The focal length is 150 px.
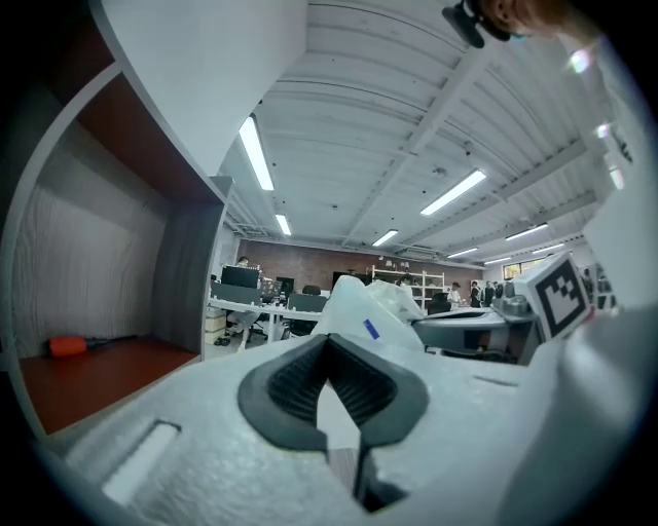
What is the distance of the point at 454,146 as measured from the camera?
4.493ft

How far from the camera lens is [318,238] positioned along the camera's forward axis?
4.621m

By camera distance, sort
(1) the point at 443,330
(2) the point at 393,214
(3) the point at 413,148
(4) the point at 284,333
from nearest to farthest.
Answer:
(1) the point at 443,330 < (3) the point at 413,148 < (4) the point at 284,333 < (2) the point at 393,214

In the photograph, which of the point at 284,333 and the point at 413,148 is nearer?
the point at 413,148

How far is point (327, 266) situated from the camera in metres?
4.764

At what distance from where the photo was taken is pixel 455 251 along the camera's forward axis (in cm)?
416.2

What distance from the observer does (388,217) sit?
3.508 metres

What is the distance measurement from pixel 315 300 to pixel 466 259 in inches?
213.13

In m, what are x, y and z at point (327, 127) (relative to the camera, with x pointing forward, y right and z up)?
(1.491, -0.032, 1.579)

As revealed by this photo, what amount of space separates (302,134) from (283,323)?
10.722ft

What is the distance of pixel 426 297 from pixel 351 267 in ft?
8.720

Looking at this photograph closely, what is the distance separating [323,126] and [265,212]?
2.795m

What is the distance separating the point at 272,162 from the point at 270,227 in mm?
2507

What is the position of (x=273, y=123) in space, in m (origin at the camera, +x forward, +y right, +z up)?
(1.418, -0.666, 1.641)

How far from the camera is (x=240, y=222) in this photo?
13.214 feet

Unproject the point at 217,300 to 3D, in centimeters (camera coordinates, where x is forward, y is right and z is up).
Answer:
(199.8, -169.2, -58.3)

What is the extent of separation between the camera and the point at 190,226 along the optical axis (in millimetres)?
228

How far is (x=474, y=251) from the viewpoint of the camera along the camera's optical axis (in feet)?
13.020

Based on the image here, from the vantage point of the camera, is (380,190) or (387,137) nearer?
(387,137)

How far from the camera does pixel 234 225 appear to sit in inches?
157.53

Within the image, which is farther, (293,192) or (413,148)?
(293,192)

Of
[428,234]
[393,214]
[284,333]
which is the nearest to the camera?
[284,333]

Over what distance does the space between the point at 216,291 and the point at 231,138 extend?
235.2 centimetres
